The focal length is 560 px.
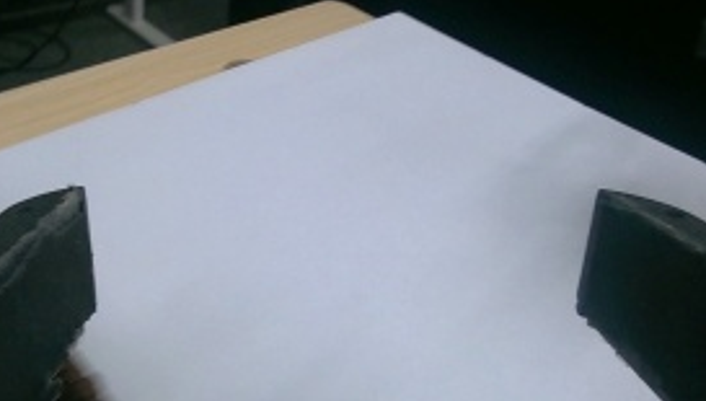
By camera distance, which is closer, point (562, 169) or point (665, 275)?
point (665, 275)

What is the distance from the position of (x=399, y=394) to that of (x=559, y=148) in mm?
330

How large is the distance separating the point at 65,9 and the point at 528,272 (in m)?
1.999

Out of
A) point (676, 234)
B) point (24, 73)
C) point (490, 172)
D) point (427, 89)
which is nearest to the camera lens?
point (676, 234)

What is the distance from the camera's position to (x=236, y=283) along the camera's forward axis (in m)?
0.340

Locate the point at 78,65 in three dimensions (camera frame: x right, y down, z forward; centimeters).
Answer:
(-85.4, -41.9, 164.8)

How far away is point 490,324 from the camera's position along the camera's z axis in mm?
368

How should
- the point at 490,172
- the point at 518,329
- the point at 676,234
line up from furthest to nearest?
1. the point at 490,172
2. the point at 518,329
3. the point at 676,234

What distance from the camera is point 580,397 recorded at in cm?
34.5

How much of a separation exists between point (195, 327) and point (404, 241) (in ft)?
0.533

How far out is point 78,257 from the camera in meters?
0.083

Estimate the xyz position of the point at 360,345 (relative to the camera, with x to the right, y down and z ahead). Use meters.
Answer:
(0.003, 0.083, 0.330)

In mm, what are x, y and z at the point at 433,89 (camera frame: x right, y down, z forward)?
(80, -114, 582)

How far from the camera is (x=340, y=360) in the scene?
12.54 inches

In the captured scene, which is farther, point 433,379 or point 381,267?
point 381,267

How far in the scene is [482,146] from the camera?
0.524m

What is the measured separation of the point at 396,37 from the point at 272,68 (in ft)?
0.593

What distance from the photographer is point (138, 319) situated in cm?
30.3

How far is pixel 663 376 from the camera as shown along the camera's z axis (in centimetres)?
8.7

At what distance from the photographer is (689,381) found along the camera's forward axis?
82 millimetres

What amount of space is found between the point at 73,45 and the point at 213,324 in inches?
68.65

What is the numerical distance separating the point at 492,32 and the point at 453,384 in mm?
881

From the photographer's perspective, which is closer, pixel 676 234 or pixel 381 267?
pixel 676 234
